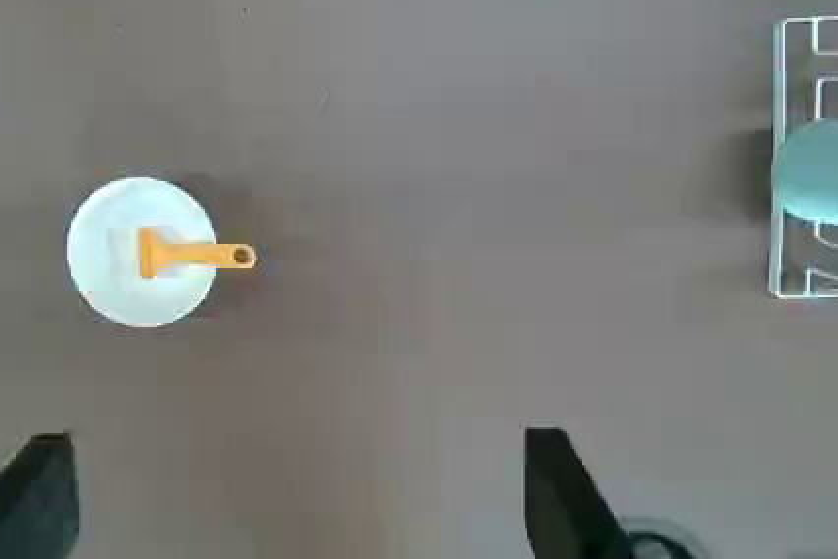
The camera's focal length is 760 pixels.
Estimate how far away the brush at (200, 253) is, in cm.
62.2
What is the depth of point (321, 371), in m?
0.65
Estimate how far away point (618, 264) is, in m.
0.64
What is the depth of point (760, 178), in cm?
62.7
